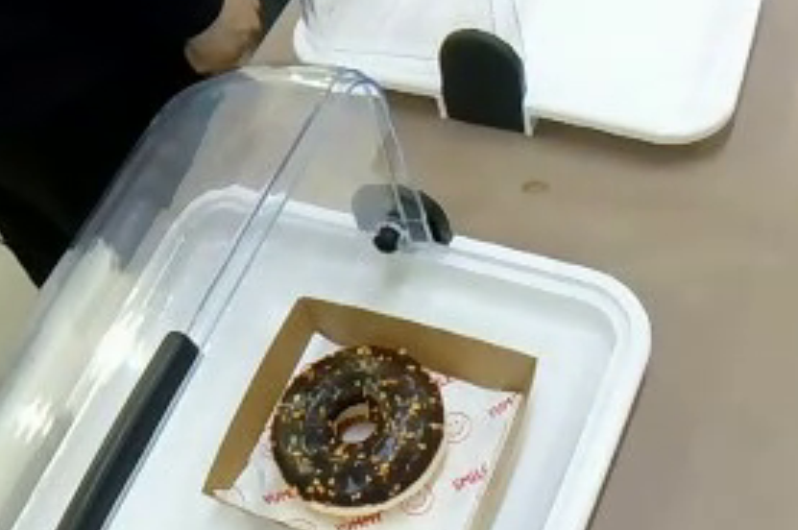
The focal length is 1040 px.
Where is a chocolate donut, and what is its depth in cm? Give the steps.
Pixel: (361, 387)
Opposite edges: (286, 477), (430, 381)
Apparent size = sqrt((430 - 286)^2 + (477 - 381)^2) = 173 px
Physical size: about 9.0 cm
Distance from the camera = focal length * physical size / apparent size = 1040 * 9.0 / 173 = 54.1 cm
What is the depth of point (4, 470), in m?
0.41
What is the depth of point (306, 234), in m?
0.62
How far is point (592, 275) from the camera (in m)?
0.55
